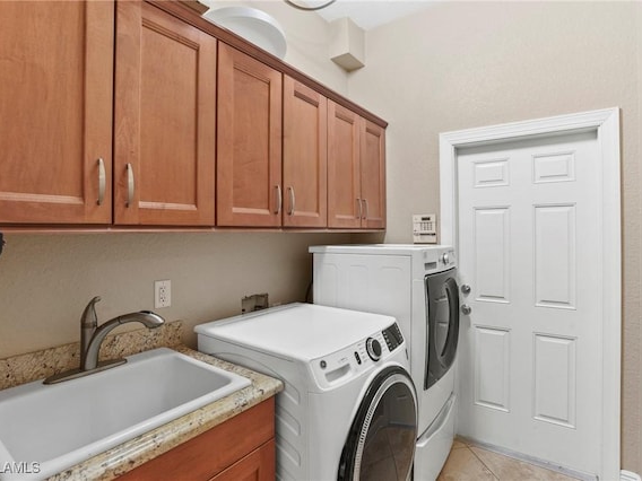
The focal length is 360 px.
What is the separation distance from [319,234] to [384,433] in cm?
145

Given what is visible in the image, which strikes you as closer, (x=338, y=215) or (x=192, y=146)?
(x=192, y=146)

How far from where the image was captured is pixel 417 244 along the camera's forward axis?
2500mm

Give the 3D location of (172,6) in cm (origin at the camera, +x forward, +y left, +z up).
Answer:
(121, 49, 78)

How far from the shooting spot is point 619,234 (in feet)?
6.25

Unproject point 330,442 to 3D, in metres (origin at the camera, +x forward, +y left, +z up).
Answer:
(1.15, -0.03, -0.64)

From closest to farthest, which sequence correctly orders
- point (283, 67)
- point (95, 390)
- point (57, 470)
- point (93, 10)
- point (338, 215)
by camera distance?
point (57, 470)
point (93, 10)
point (95, 390)
point (283, 67)
point (338, 215)

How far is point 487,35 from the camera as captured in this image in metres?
2.29

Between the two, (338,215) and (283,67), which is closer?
(283,67)

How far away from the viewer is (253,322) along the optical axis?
1.67 metres

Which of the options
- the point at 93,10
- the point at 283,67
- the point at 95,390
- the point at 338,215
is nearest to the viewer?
the point at 93,10

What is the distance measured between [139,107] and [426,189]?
74.1 inches

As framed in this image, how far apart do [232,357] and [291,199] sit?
2.43 feet

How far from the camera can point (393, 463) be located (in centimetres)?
144

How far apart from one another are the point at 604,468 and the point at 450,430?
0.80m

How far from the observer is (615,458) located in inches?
75.3

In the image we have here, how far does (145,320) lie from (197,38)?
1.01 m

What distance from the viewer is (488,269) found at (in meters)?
2.32

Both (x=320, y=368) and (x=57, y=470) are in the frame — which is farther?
(x=320, y=368)

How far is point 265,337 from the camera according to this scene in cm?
143

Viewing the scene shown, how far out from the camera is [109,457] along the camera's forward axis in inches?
31.6

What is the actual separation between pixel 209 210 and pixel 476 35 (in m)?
2.11

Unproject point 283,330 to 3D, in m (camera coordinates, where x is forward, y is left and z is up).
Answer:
(1.54, 0.16, -0.38)
